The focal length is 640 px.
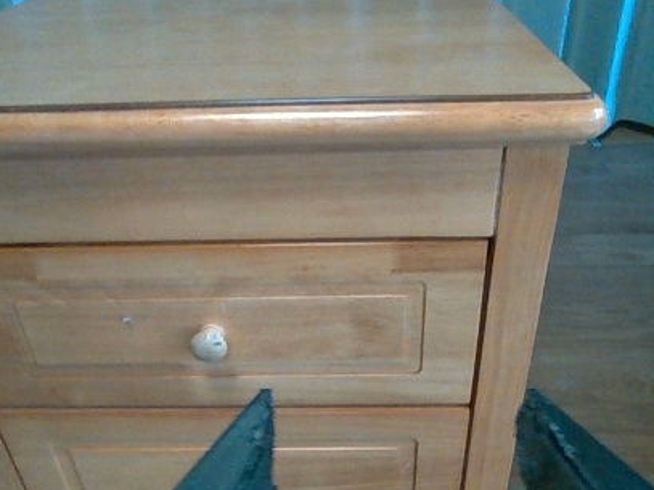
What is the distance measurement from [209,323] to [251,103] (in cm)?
16.3

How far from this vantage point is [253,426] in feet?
0.285

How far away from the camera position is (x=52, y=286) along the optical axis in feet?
1.407

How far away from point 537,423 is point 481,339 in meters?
0.367

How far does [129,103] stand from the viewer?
35.8cm

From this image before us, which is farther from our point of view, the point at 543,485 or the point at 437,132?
the point at 437,132

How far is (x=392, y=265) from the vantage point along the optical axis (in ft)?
1.354

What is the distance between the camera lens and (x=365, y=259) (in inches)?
16.15

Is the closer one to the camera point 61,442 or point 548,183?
point 548,183

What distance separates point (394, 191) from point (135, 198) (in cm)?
15.6

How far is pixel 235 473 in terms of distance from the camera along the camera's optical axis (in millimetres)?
77

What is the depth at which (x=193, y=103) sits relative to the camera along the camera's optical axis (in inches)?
14.07

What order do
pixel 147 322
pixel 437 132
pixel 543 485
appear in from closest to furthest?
pixel 543 485
pixel 437 132
pixel 147 322

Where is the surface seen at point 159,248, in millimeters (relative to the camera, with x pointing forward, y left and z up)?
(411, 107, -2)

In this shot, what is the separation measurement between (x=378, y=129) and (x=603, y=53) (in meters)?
1.338

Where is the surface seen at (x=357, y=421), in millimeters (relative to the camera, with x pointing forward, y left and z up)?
(490, -24, -136)

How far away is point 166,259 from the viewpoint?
415 millimetres

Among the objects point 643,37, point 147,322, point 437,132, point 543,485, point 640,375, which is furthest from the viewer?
point 643,37

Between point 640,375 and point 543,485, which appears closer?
point 543,485

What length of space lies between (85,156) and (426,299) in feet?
0.755

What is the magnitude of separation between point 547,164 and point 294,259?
6.45 inches

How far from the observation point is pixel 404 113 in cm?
34.9

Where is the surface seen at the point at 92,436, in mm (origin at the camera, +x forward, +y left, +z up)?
(506, 187, -153)
